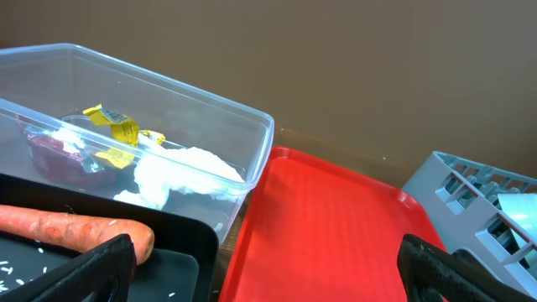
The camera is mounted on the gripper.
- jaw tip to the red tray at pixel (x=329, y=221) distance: 318 millimeters
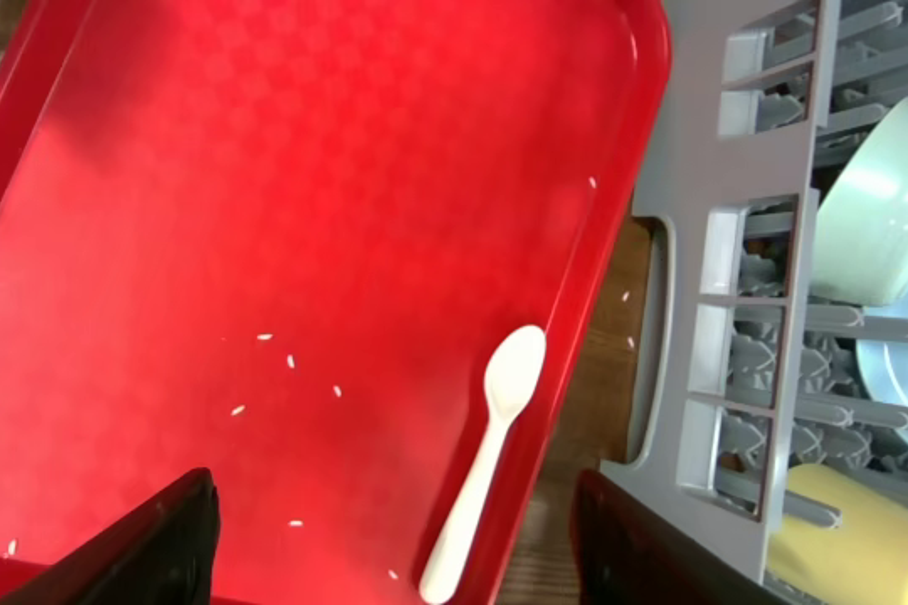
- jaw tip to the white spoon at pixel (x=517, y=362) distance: 216 millimeters
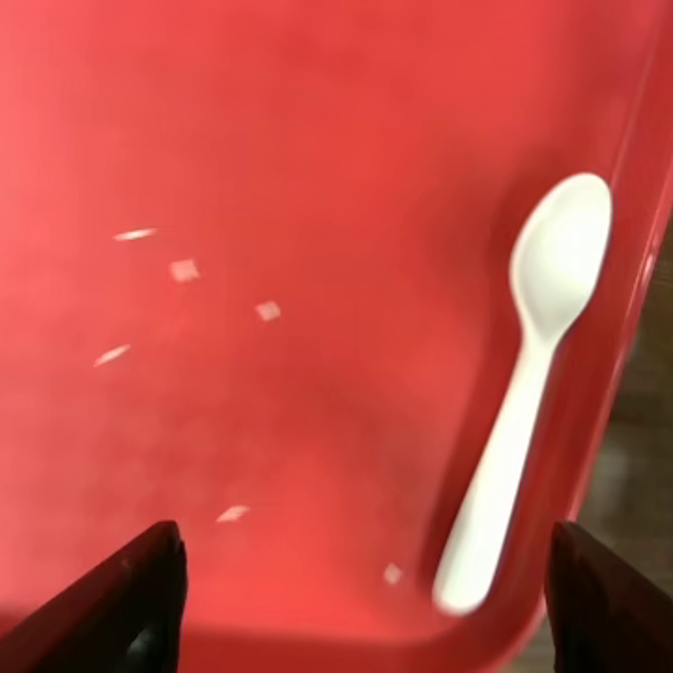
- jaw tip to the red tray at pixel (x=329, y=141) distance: 133 millimeters
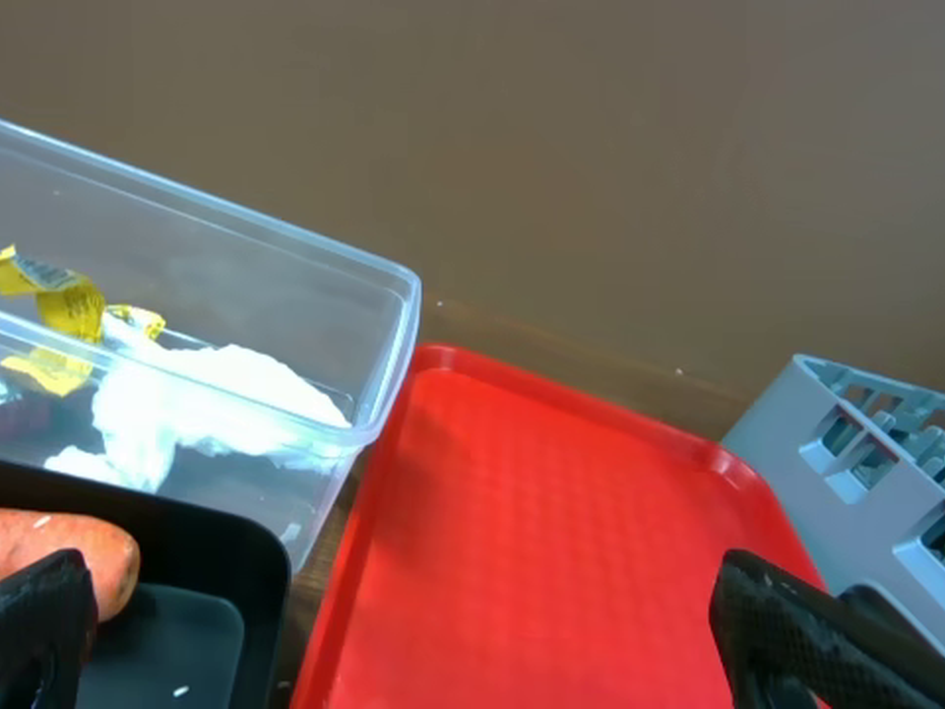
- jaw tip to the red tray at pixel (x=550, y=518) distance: 318 millimeters
